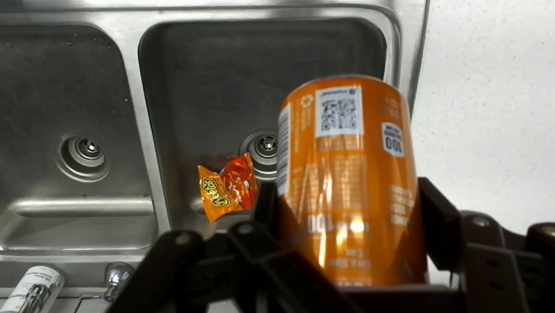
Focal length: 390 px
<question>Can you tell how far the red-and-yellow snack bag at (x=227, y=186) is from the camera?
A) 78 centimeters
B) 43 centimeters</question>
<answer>A</answer>
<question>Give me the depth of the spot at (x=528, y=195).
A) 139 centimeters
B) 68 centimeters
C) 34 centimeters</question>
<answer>B</answer>
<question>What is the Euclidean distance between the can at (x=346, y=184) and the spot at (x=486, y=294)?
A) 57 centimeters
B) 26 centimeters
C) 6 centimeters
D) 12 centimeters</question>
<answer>C</answer>
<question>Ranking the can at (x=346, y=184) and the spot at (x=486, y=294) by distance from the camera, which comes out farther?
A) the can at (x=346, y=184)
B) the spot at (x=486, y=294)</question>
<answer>A</answer>
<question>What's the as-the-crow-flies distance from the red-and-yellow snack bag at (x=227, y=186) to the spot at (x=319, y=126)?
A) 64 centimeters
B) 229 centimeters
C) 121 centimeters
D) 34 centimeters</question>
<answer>A</answer>
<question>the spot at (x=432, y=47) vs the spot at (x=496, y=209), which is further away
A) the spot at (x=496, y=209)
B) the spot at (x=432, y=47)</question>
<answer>A</answer>
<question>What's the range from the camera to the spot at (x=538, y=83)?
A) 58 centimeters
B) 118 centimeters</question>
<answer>A</answer>
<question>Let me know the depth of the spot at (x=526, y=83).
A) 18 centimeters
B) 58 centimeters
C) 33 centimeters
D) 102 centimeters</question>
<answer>B</answer>
